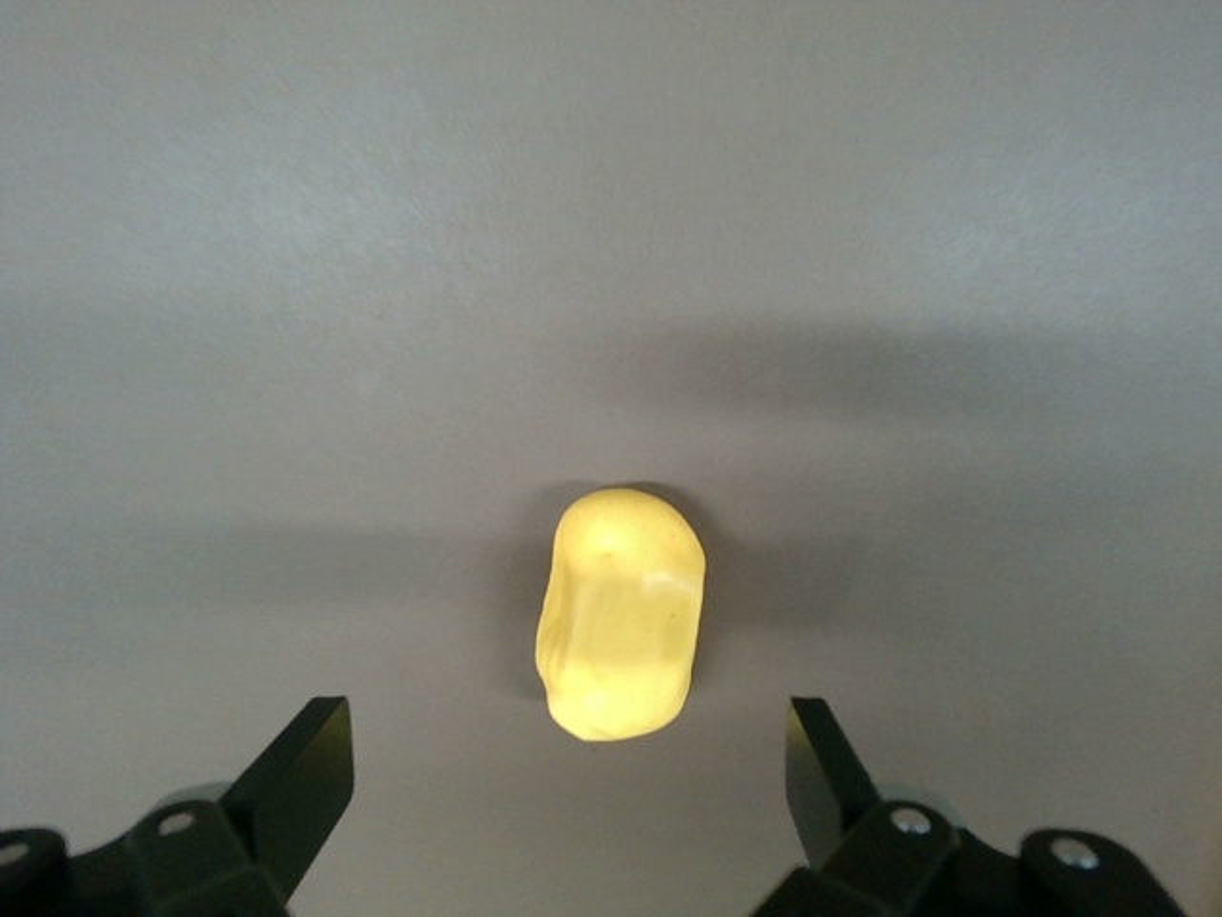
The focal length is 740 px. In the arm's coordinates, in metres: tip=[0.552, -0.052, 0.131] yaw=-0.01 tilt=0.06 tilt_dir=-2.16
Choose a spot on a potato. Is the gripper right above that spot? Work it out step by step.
Potato: pixel (621, 614)
Where the gripper would land: (590, 638)
Gap right in the image ≈ 0.009 m
Gap up in the image ≈ 0.008 m
Image right, in the arm's axes = (cos(yaw), sin(yaw)) = (cos(-0.01), sin(-0.01)) = (1.000, -0.010)
Image up, in the arm's axes = (-sin(yaw), cos(yaw)) = (0.010, 1.000)
Move = gap right * image right + gap up * image up = 0.009 * (1.000, -0.010) + 0.008 * (0.010, 1.000) = (0.009, 0.008) m
New position = tip + move = (0.552, -0.052) + (0.009, 0.008) = (0.561, -0.044) m
Distance to move = sqrt(0.009^2 + 0.008^2) = 0.012 m
Lined up (within 0.02 m)? 0.012 < 0.02, so yes
